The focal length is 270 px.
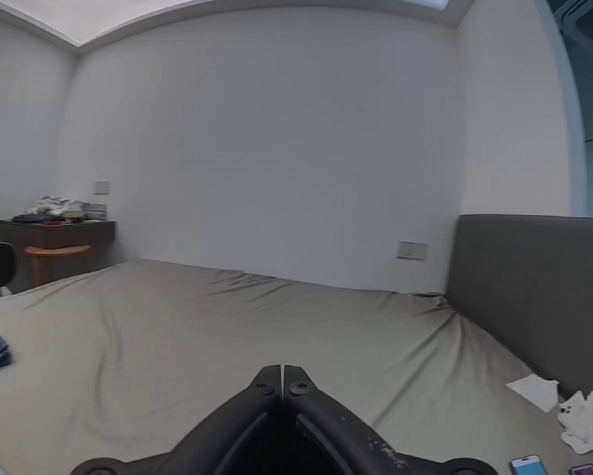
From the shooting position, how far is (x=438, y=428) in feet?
1.336

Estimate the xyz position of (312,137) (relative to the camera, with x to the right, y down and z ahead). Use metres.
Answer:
(0.093, -0.583, 1.474)

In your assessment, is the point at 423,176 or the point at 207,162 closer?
the point at 423,176

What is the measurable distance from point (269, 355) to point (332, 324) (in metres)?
0.340

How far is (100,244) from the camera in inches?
65.05

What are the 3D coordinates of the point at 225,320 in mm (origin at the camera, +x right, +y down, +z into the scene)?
(-252, 292, 890)

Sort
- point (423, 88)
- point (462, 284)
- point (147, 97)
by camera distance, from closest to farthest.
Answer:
1. point (462, 284)
2. point (423, 88)
3. point (147, 97)

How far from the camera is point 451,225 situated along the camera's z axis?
141.6cm

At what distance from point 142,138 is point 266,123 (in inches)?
35.62

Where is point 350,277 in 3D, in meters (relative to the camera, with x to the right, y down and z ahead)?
(0.314, 0.232, 1.506)

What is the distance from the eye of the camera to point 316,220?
59.29 inches

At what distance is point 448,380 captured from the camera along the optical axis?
1.914 ft

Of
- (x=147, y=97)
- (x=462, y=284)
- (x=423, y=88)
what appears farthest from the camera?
(x=147, y=97)

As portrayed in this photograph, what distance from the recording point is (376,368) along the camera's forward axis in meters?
0.659

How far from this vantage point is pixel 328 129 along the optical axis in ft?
4.794

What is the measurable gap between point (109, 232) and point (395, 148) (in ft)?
6.506

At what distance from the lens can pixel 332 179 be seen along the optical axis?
148.0 cm

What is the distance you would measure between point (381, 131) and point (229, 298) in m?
1.228

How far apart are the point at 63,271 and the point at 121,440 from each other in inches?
61.37

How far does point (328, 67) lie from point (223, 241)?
4.152 ft

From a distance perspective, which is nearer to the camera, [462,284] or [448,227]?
[462,284]

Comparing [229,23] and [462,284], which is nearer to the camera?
[462,284]

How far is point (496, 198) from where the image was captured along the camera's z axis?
3.421 feet
